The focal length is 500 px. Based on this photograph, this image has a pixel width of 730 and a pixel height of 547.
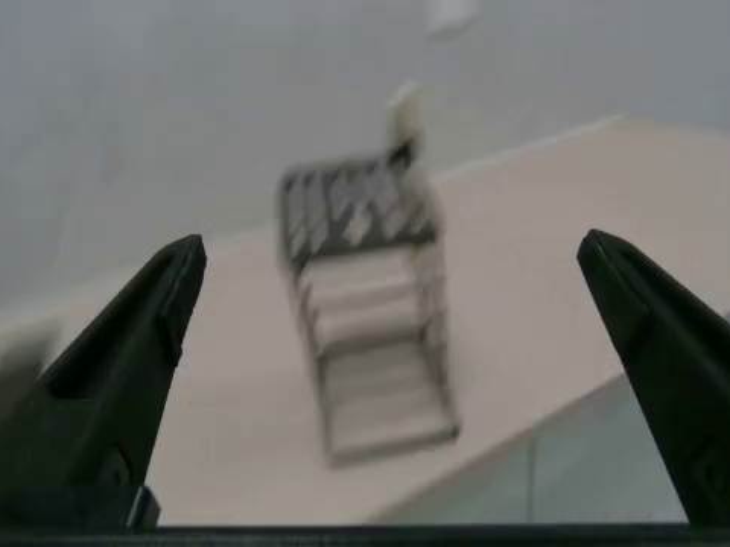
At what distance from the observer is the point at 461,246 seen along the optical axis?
0.66 meters

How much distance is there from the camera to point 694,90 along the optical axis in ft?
4.02

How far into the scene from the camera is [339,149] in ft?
2.81

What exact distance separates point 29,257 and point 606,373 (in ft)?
2.47

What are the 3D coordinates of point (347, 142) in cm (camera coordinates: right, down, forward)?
(-3.0, -22.6, 85.6)

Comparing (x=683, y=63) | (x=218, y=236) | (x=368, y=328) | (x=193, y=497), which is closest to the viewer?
(x=193, y=497)

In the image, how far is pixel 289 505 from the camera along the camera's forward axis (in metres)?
0.35

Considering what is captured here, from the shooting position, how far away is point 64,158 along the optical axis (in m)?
0.68

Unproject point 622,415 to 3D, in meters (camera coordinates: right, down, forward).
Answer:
(0.266, 0.147, 0.510)

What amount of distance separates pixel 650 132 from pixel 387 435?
0.94 m

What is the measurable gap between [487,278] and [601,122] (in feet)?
2.44

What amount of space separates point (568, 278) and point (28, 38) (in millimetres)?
716

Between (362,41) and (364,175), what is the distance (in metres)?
0.52

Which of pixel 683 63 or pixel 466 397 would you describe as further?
pixel 683 63

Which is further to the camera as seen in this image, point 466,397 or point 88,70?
point 88,70

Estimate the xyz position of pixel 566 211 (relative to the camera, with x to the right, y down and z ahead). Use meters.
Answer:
(0.292, -0.089, 0.722)

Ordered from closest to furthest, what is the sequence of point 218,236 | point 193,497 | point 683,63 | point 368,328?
point 193,497
point 368,328
point 218,236
point 683,63

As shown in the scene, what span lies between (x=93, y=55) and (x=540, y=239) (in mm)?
635

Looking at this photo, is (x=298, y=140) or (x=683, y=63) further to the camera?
(x=683, y=63)

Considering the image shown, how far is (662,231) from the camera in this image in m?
0.64

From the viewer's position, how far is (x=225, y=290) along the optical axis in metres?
0.62

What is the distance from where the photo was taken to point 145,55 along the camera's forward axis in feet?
2.21

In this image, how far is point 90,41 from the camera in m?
0.64
